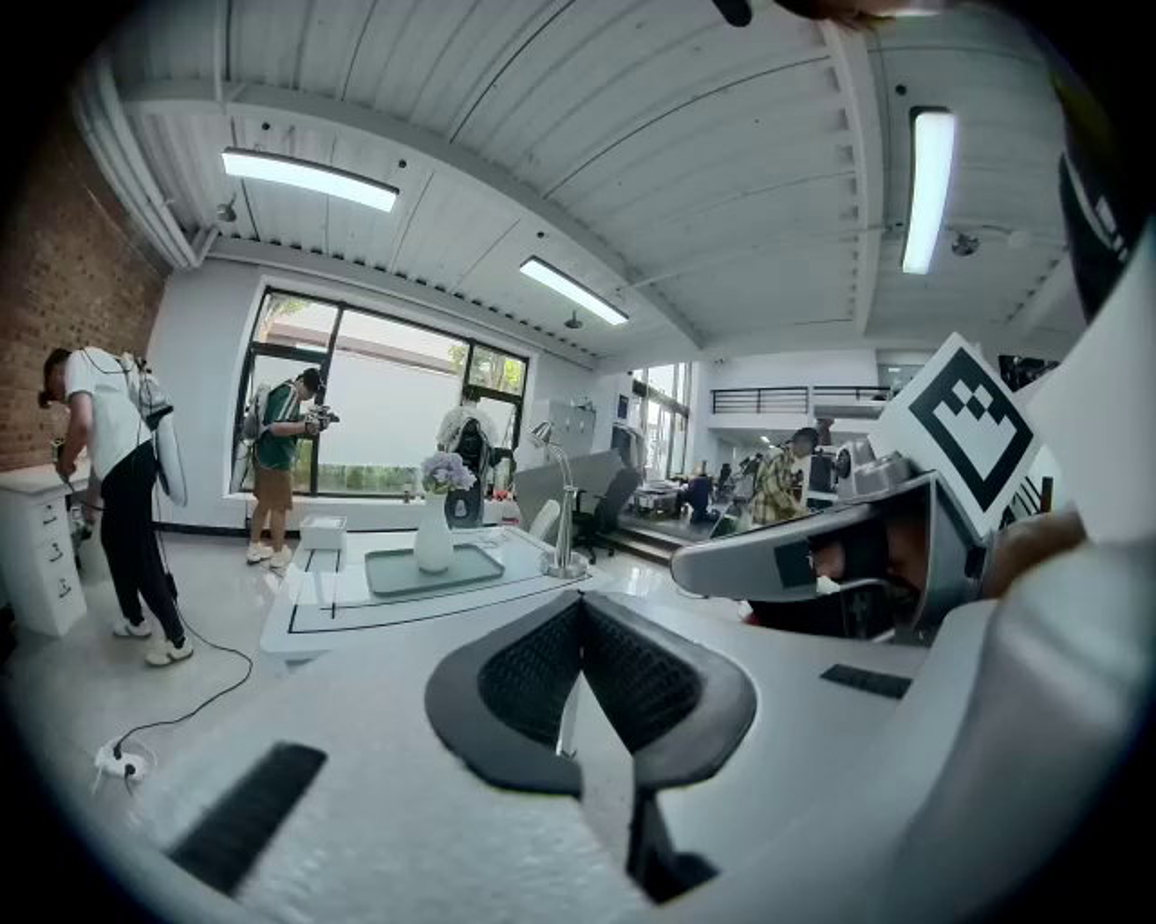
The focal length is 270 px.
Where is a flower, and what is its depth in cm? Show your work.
Position in the image: (443, 473)
Endpoints: (423, 476), (467, 467)
Span in the image = √((467 - 423)² + (476 - 467)²) = 45 px
Actual span ≈ 11.0 cm
Distance from the camera = focal length × actual span / span in the image = 270 × 11.0 / 45 = 66.0 cm
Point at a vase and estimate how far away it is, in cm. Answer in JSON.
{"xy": [436, 544], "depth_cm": 63.0}
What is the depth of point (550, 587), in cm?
65.6
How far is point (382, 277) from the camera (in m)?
2.197
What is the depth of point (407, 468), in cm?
297.4
